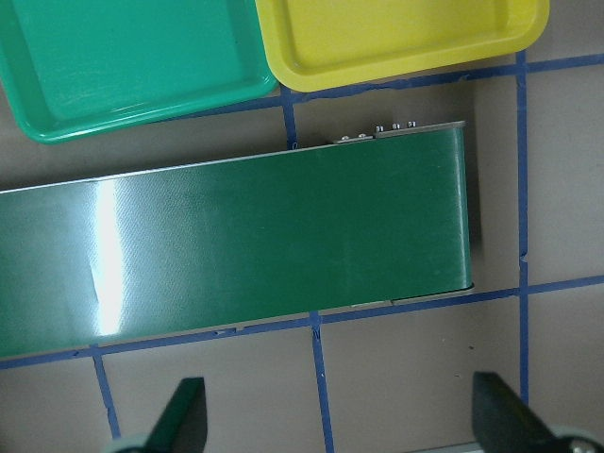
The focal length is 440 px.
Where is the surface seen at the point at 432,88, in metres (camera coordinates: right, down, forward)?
(0.127, -0.137, 0.434)

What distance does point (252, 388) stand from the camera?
50.3 centimetres

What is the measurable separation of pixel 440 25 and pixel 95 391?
0.53 m

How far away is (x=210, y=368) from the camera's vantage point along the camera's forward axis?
19.48 inches

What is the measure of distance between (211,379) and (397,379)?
21.4 cm

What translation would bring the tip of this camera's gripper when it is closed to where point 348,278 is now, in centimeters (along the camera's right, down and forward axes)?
(2.9, -1.0, 24.2)

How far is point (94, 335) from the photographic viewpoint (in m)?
0.41

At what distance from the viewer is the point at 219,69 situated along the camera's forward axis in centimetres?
41.8

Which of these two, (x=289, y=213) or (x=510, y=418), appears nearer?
(x=510, y=418)

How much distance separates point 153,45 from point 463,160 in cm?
30.3

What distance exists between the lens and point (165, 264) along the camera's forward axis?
0.39 metres

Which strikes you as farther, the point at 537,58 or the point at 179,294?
the point at 537,58

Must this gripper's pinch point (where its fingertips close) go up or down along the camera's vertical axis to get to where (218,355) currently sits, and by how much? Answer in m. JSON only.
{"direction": "down", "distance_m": 0.087}

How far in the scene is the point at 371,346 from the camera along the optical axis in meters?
0.50

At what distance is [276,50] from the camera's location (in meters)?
0.39

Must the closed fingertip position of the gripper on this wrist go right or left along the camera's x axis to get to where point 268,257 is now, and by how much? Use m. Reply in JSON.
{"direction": "left", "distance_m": 0.044}

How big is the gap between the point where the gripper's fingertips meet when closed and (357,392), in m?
0.38

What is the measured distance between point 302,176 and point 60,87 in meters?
0.25

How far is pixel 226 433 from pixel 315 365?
0.14 metres

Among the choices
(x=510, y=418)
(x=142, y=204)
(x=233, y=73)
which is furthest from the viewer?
(x=233, y=73)

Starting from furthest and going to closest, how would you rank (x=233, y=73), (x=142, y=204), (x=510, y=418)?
(x=233, y=73), (x=142, y=204), (x=510, y=418)

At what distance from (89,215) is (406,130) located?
28.3 centimetres

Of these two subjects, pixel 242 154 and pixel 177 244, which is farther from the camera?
pixel 242 154

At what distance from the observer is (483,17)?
16.49 inches

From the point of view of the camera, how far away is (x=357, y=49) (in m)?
0.42

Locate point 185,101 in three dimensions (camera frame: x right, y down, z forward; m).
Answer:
(-0.109, -0.115, 0.405)

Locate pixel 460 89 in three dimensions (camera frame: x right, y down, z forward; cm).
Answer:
(15.5, -13.7, 43.6)
